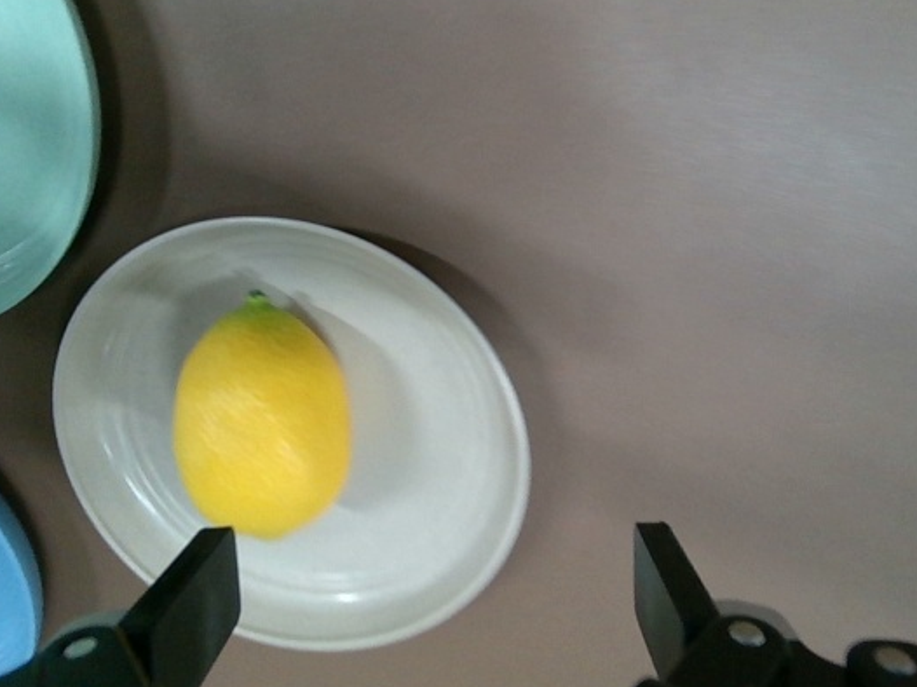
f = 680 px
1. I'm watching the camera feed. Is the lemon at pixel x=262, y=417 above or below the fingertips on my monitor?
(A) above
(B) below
A
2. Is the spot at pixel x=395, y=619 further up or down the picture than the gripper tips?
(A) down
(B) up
A
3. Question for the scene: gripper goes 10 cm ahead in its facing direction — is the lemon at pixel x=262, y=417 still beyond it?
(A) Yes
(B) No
B
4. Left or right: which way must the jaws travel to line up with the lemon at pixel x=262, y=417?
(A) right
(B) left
B
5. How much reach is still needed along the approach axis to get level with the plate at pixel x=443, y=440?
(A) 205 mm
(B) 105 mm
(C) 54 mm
B
